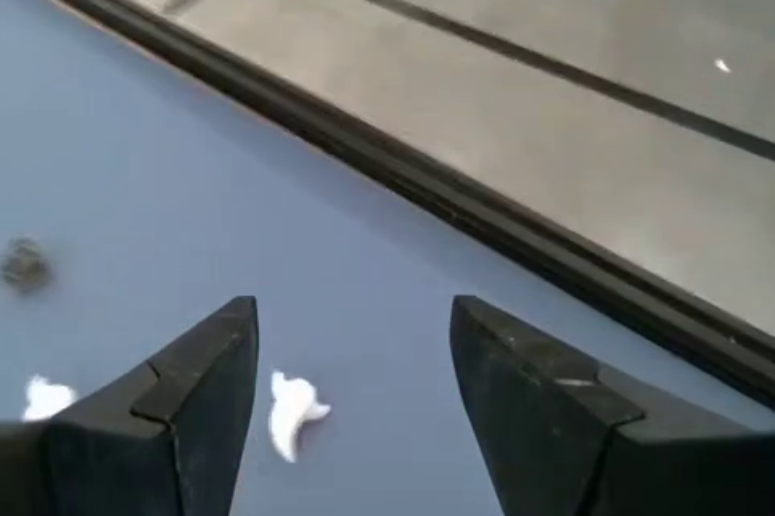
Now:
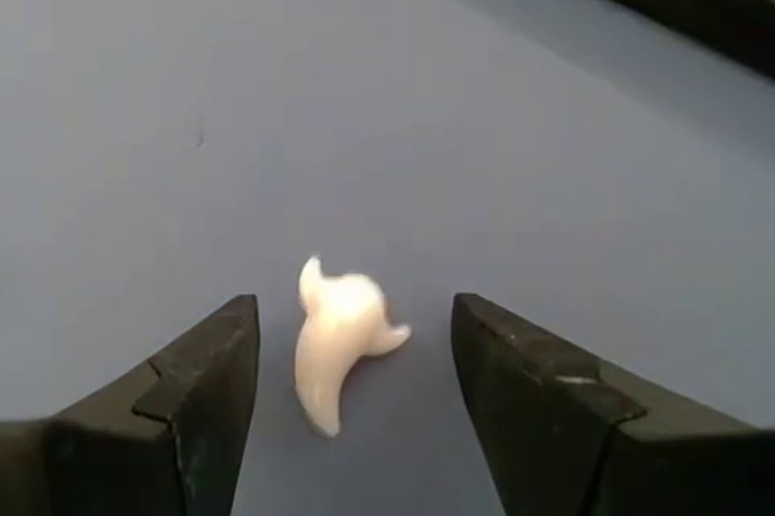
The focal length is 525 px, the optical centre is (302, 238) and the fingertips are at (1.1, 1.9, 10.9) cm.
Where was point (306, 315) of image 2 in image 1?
[274, 401]
